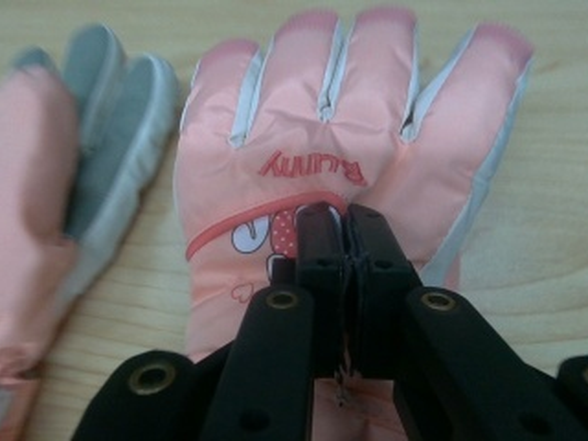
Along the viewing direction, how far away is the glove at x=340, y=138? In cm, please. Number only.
12.6
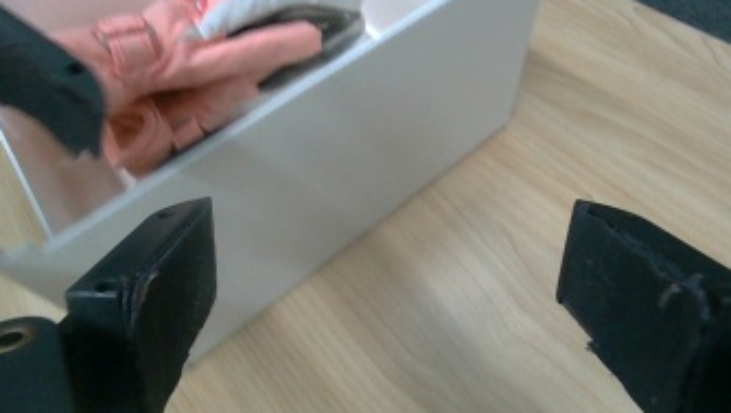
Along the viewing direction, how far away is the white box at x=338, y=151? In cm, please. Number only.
22.8
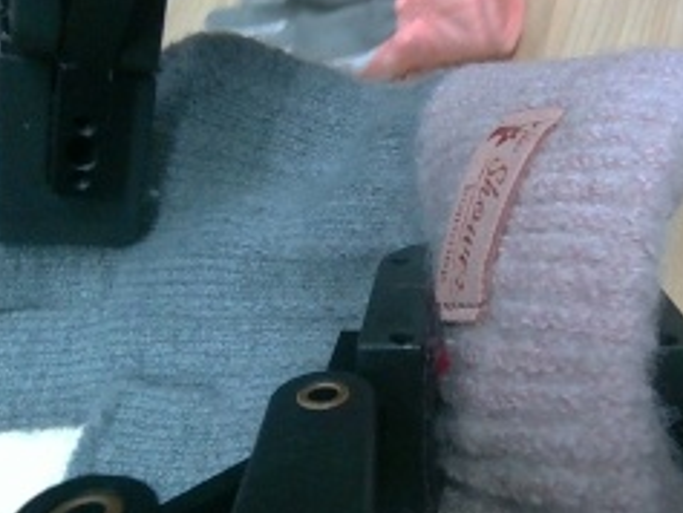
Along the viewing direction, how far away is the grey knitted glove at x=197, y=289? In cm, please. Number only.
12.2
